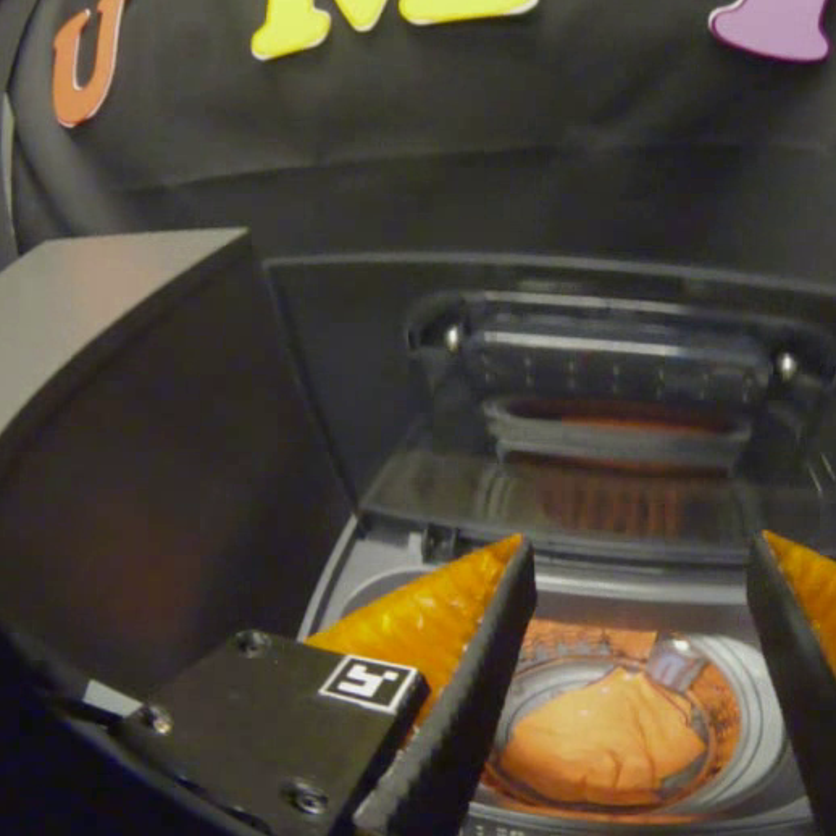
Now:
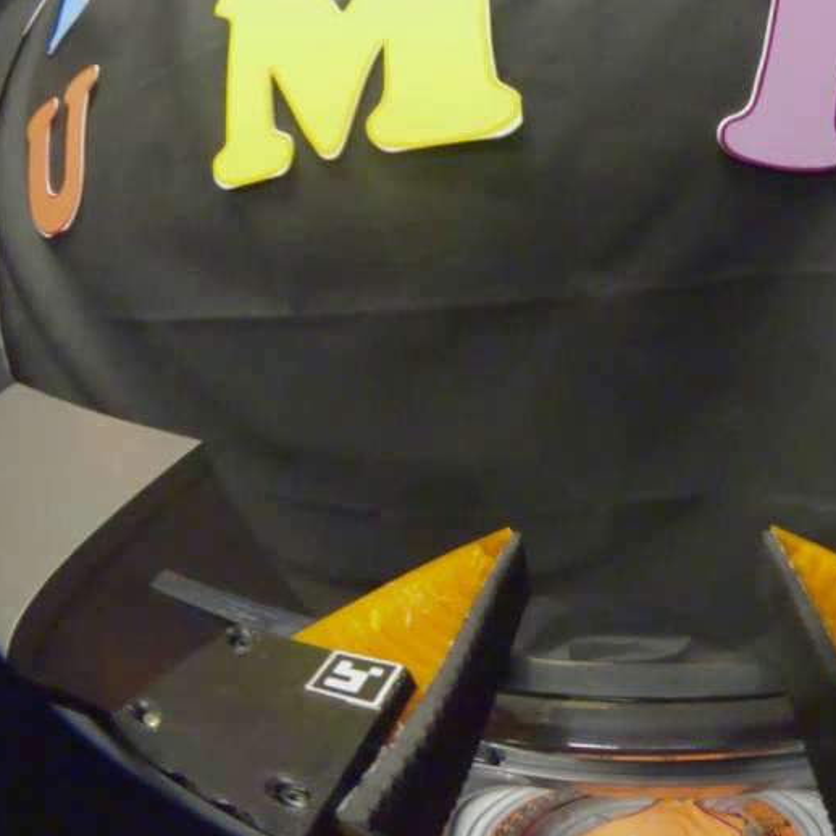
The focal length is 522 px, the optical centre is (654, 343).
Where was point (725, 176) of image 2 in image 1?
[713, 59]
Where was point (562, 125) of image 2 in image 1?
[571, 8]
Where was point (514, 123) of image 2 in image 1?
[530, 2]
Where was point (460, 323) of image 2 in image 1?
[467, 171]
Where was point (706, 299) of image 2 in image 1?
[687, 161]
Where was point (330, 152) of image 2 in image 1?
[364, 25]
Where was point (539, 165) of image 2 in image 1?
[548, 40]
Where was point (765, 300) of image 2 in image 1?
[741, 167]
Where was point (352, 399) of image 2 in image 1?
[362, 243]
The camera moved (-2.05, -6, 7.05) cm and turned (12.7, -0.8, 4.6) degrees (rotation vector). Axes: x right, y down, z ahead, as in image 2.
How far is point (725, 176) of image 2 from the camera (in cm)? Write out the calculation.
In image 1: (713, 59)
Lens distortion: too large to triangulate
Depth by eye ≈ 46.5 cm
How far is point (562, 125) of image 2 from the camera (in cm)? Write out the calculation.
In image 1: (571, 8)
Lens distortion: too large to triangulate
Depth by eye ≈ 42.1 cm
